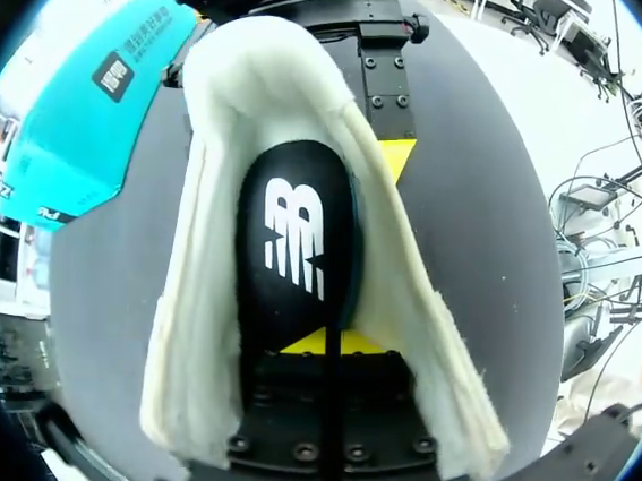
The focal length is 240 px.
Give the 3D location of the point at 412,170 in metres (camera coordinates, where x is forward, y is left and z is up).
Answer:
(0.152, -0.063, 0.049)

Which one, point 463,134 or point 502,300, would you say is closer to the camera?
point 502,300

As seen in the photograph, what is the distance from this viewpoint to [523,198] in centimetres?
13.7

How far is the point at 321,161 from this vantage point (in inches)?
3.69

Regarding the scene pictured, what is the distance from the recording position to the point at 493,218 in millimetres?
138

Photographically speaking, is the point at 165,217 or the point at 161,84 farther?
the point at 161,84

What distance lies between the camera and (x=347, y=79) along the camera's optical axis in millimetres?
178

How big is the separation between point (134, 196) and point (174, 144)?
67mm

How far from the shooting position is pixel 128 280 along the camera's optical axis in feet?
0.54

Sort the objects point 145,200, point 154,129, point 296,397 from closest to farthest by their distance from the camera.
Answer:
1. point 296,397
2. point 145,200
3. point 154,129

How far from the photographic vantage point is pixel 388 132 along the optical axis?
9.7 centimetres

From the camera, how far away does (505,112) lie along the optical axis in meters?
0.15

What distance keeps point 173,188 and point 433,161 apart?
21.0 centimetres

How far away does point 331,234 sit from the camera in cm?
9.4

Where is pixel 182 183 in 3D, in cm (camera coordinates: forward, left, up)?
(17.5, 11.8, 4.8)

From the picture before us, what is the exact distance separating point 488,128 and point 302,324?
8.29 inches

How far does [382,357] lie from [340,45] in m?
0.28

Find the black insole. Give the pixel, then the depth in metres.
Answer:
(297, 239), 0.096 metres
